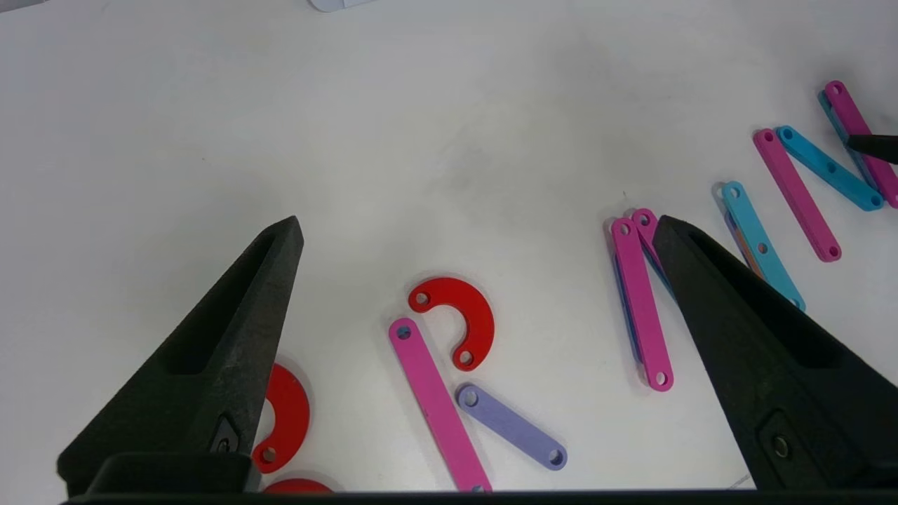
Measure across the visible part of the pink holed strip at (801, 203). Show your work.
Physical size ≈ 12.6 cm
Endpoints: (760, 130), (833, 260)
Apparent size = √((833 - 760)² + (260 - 130)²) = 149 px
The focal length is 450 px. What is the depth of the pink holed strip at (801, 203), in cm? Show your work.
Depth = focal length · physical size / apparent size = 450 · 12.6 / 149 = 38.1 cm
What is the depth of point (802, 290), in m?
0.374
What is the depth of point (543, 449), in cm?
30.6
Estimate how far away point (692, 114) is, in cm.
39.2
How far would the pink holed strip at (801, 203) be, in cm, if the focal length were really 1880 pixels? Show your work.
Depth = focal length · physical size / apparent size = 1880 · 12.6 / 149 = 159.0 cm
